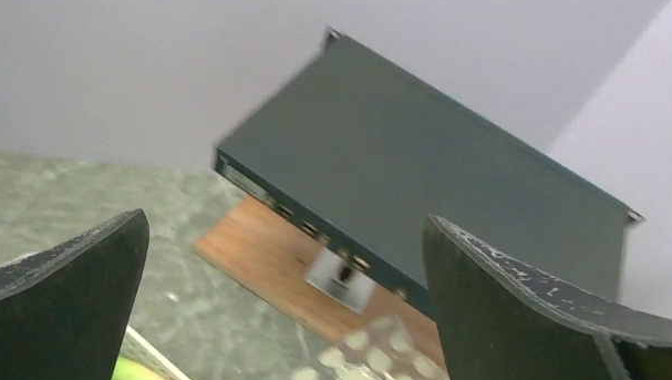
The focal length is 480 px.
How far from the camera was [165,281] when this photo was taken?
671mm

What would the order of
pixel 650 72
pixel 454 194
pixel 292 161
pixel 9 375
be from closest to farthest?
1. pixel 9 375
2. pixel 292 161
3. pixel 454 194
4. pixel 650 72

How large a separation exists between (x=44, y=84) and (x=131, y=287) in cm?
68.0

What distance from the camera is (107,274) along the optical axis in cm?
11.6

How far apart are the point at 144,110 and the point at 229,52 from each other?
170 mm

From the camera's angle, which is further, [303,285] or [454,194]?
[303,285]

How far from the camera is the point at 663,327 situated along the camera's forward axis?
72mm

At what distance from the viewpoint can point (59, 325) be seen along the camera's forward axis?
9.4 cm

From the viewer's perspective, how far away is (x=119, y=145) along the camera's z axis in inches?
30.64

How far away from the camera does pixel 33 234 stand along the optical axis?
0.644m

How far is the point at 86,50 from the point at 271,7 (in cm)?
27.5

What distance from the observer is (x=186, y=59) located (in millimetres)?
706

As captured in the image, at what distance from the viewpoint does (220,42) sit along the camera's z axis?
2.305 ft

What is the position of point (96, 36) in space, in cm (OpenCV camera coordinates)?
(-33.9, -21.8, 64.4)

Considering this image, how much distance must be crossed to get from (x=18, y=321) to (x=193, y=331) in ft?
1.947

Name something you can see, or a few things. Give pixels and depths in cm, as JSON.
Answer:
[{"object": "bag", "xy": [366, 377], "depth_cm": 58.0}]

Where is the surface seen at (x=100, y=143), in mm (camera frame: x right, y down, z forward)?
(-393, -77, 766)

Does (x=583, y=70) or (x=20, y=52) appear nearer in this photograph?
(x=20, y=52)
